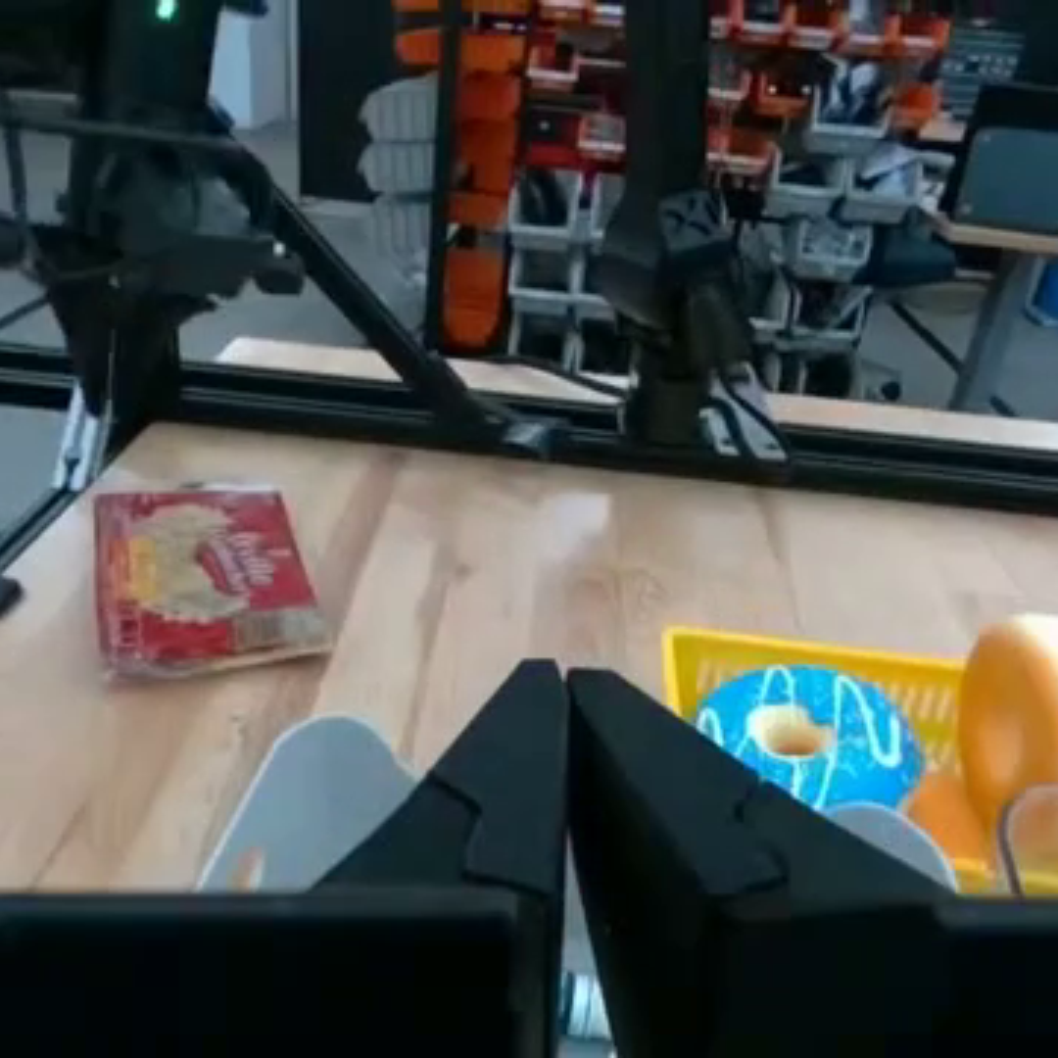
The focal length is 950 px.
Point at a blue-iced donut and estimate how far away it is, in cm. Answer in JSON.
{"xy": [803, 721], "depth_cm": 34.2}
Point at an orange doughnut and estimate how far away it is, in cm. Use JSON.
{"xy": [1044, 700], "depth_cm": 30.1}
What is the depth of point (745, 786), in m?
0.073
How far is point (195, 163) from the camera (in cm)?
42.6
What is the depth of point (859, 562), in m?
0.556
